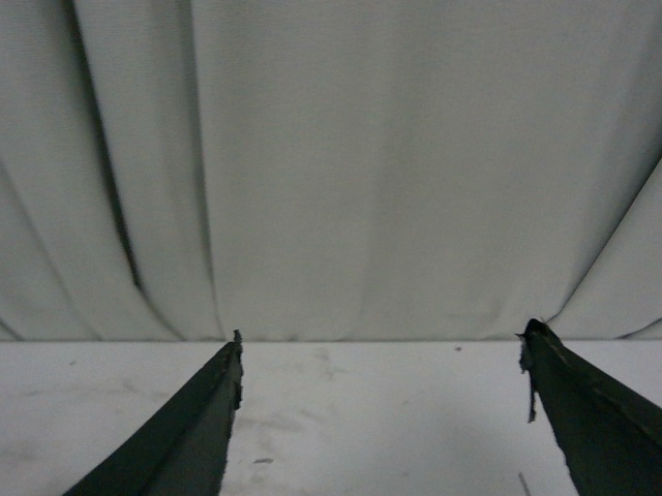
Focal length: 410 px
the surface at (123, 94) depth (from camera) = 25.9 centimetres
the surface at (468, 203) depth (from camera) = 32.3 centimetres
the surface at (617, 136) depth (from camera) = 29.6 centimetres
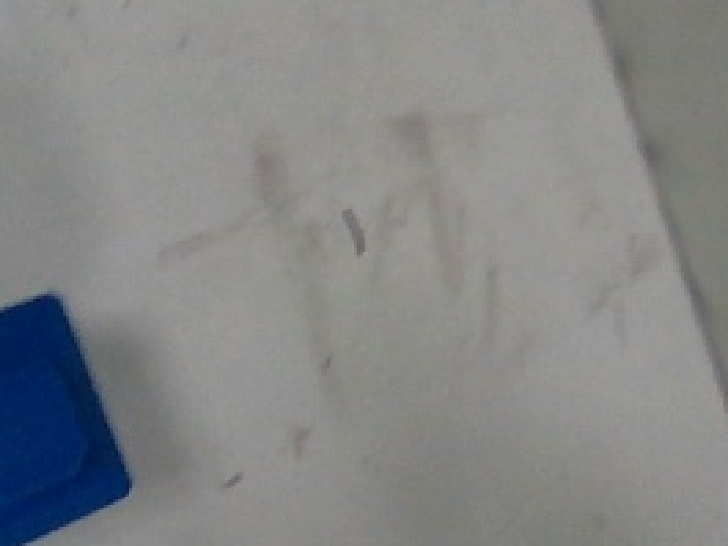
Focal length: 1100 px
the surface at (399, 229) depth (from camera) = 35.7 centimetres
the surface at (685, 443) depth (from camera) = 41.6 centimetres
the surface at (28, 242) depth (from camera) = 28.8 centimetres
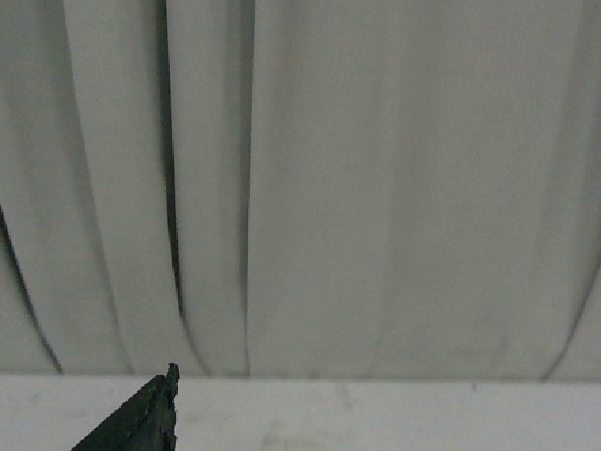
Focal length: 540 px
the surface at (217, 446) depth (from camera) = 51.0 centimetres
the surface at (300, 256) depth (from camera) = 51.4 centimetres
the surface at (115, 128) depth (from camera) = 45.6 centimetres
